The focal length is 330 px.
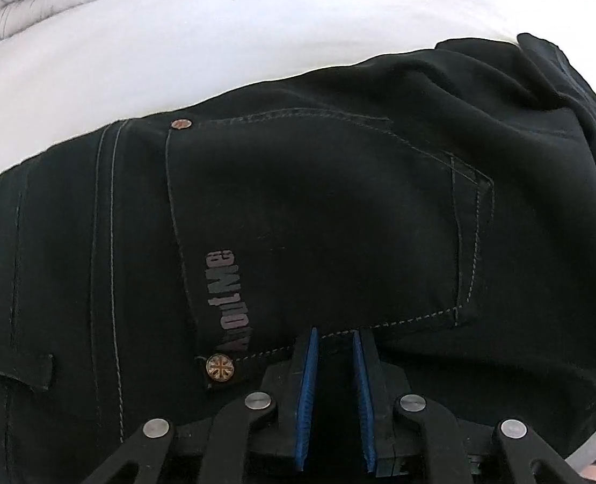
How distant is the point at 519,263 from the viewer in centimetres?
13.3

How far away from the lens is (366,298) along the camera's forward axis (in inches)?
4.86

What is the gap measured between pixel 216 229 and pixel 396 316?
0.079 metres

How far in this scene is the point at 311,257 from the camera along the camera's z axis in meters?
0.128

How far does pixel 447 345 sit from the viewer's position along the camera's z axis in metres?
0.118

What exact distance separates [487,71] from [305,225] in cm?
19.1

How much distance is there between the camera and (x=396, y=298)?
124 millimetres

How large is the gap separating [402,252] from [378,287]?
1.7 cm

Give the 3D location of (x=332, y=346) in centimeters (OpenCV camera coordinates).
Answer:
(1.2, 3.8, 11.8)

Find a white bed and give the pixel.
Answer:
[182,31]

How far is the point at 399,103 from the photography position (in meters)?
0.178

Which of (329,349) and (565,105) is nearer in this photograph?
(329,349)

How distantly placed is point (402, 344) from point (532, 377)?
66 millimetres

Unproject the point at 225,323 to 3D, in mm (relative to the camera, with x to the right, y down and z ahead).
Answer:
(-27, 29, 117)

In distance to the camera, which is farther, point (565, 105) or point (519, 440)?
point (565, 105)

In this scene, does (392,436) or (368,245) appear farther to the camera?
(368,245)

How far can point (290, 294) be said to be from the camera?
0.123 meters

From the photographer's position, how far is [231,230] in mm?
130
